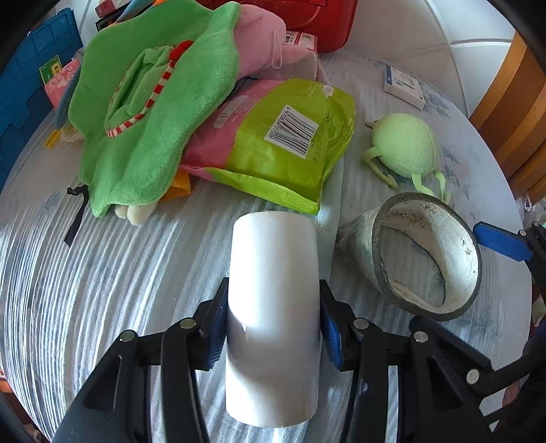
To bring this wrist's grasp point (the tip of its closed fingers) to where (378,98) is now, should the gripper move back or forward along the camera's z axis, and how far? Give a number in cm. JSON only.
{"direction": "forward", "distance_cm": 8.6}

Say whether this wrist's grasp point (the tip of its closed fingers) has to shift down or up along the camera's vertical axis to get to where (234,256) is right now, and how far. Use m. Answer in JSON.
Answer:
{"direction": "up", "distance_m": 0.022}

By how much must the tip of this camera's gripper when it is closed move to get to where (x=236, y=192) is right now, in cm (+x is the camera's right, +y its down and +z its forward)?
(-2.5, -6.1, 1.7)

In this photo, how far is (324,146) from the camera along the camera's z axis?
128 mm

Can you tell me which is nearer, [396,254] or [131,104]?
[131,104]

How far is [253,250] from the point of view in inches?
3.73

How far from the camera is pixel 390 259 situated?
13.1 centimetres

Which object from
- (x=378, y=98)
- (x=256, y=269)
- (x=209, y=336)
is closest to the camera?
(x=209, y=336)

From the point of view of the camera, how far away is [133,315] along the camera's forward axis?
0.112 meters

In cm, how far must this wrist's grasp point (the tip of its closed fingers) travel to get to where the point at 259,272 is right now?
4.4

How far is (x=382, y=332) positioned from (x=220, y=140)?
0.127 m

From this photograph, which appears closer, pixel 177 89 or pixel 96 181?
pixel 177 89

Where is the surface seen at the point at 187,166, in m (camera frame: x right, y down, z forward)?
(-0.051, -0.038, 0.114)

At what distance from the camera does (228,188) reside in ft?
0.487

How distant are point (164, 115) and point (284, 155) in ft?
0.245

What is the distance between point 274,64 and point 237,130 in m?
0.089

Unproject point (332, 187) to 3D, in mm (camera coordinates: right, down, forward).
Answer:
(44, -31, 149)

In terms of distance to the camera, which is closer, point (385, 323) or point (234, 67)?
point (234, 67)

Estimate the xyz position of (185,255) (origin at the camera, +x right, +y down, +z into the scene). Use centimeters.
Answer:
(-5.8, 1.7, 13.0)

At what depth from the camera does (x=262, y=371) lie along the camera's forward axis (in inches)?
2.90

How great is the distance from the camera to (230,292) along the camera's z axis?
0.096m

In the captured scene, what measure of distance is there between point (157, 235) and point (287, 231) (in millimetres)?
97

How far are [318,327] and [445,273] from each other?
11.9 cm

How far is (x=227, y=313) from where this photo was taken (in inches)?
3.61

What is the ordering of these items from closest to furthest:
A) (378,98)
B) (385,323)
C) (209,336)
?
1. (209,336)
2. (385,323)
3. (378,98)

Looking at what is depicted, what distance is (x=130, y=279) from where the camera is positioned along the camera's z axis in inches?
4.78

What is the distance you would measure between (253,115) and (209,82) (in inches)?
1.47
